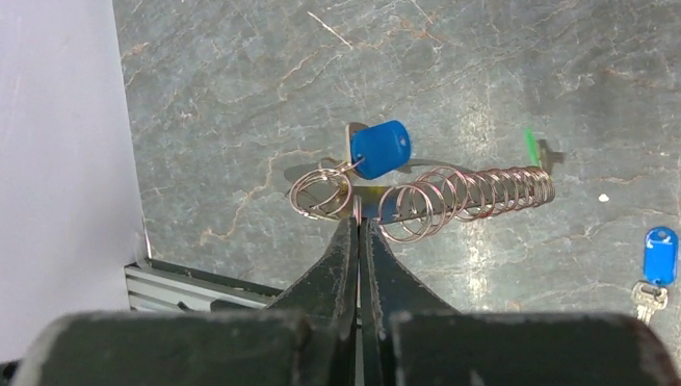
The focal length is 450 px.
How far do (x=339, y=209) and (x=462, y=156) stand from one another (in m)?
0.28

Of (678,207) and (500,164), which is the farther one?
(500,164)

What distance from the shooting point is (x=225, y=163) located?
0.59 meters

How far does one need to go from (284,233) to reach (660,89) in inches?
16.36

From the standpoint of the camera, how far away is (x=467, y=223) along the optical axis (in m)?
0.43

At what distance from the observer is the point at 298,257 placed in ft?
1.84

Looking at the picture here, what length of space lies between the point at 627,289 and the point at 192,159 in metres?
0.53

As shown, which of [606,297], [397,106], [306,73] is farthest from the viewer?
[306,73]

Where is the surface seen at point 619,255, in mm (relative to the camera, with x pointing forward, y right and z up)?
(364, 234, -53)

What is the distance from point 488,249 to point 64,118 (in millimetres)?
626

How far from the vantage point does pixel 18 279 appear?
0.65m

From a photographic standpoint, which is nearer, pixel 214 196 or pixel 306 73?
pixel 306 73

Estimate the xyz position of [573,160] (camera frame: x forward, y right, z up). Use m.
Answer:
(0.367, 0.198, 0.027)

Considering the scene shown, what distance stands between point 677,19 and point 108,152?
755mm

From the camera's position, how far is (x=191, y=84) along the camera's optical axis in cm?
59.9

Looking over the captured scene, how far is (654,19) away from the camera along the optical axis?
0.32 metres

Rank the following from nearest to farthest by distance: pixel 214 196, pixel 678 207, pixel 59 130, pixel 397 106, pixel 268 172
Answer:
pixel 678 207 < pixel 397 106 < pixel 268 172 < pixel 214 196 < pixel 59 130

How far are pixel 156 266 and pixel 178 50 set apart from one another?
34.9 centimetres

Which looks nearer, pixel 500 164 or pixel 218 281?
pixel 500 164

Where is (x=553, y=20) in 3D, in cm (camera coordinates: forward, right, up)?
(35.3, 17.5, 14.2)

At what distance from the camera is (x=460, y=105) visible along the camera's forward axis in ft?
1.35

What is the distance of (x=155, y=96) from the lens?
0.64 metres

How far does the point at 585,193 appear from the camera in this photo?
0.37 metres
